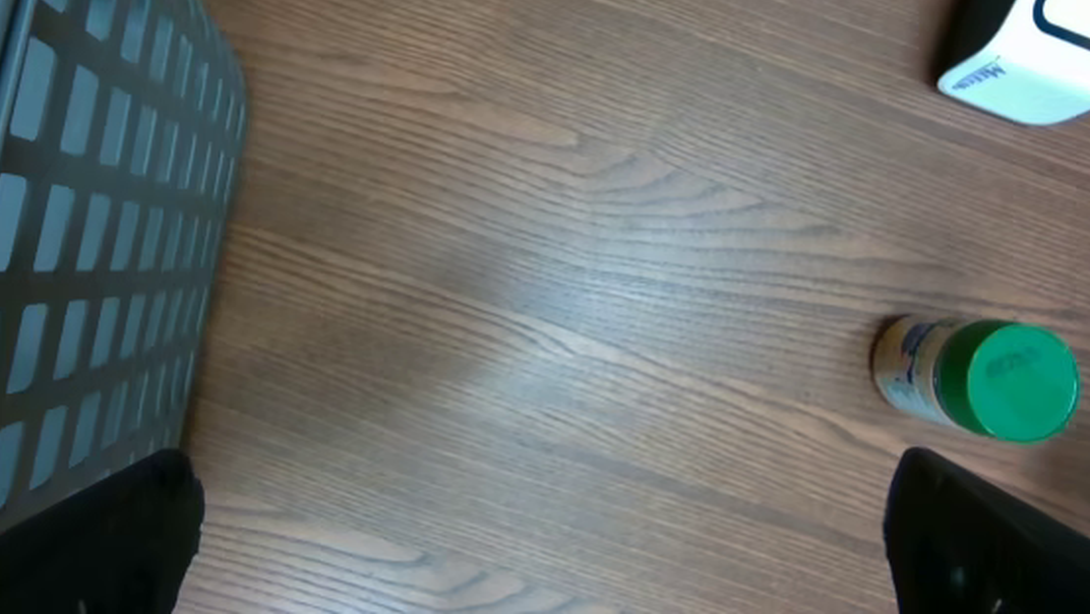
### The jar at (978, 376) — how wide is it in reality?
around 2.5 in

